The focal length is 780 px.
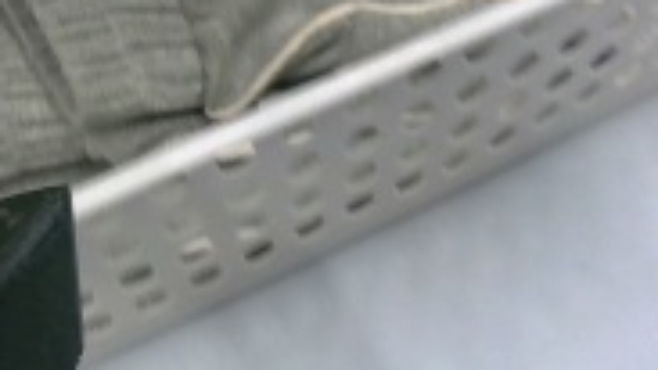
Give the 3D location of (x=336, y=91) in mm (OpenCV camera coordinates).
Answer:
(1, -18, 150)

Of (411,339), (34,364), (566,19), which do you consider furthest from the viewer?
(411,339)

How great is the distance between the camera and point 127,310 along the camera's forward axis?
191 millimetres

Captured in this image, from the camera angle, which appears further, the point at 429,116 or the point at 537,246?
the point at 537,246

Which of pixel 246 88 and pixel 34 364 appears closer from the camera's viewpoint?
pixel 34 364

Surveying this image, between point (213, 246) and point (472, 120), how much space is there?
72 millimetres

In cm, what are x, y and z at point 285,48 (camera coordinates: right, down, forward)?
(-1.2, -3.7, 21.1)

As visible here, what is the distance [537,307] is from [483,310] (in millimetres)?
15

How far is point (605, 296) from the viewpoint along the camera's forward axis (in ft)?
0.71

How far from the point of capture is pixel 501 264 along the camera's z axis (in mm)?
222

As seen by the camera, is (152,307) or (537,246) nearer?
(152,307)

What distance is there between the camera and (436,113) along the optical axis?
18.4 cm

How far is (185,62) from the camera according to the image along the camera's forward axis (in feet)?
0.73

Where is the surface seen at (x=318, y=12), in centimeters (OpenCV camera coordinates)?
(-0.3, -4.9, 22.3)

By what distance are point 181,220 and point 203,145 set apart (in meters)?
0.03

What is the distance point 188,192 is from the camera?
6.24 inches

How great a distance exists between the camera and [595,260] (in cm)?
22.2

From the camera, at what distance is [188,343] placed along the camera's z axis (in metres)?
0.21

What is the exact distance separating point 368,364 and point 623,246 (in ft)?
0.27

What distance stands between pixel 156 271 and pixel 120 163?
2.04 inches

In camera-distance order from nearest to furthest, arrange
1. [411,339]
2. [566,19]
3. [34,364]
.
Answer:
[34,364] → [566,19] → [411,339]

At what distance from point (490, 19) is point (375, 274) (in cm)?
8.8

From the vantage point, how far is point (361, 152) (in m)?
0.18
